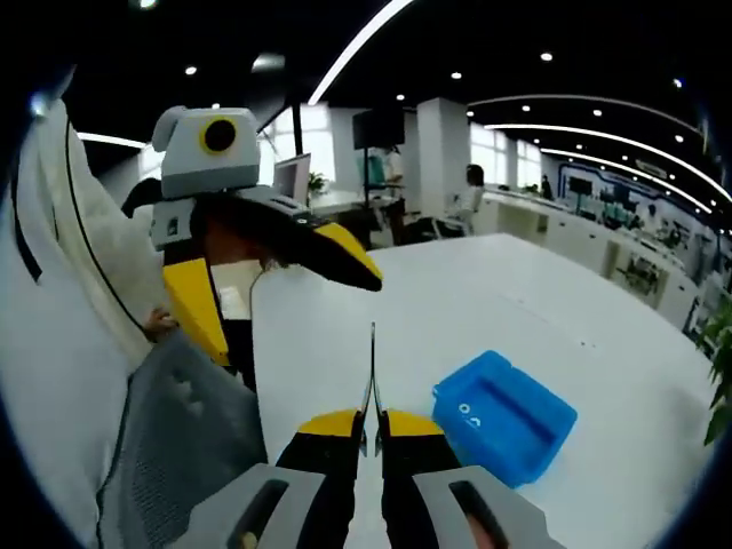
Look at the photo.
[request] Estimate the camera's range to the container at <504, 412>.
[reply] 26.4cm
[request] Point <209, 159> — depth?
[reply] 11.5cm
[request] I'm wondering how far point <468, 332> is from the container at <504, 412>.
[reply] 18.5cm
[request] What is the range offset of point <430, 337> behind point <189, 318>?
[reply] 34.0cm
